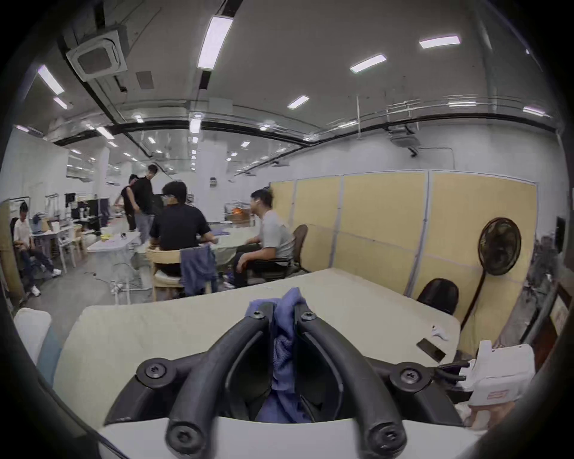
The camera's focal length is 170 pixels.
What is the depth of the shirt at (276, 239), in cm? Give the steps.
Actual size ≈ 44.8 cm
Endpoints: (262, 219), (290, 258)
Size in pixels = √((290 − 262)² + (258 − 219)²) = 48 px
Depth = focal length × actual size / size in pixels = 170 × 44.8 / 48 = 158.7 cm
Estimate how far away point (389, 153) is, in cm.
584.2
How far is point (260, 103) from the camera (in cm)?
591.9
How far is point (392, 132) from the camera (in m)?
4.213
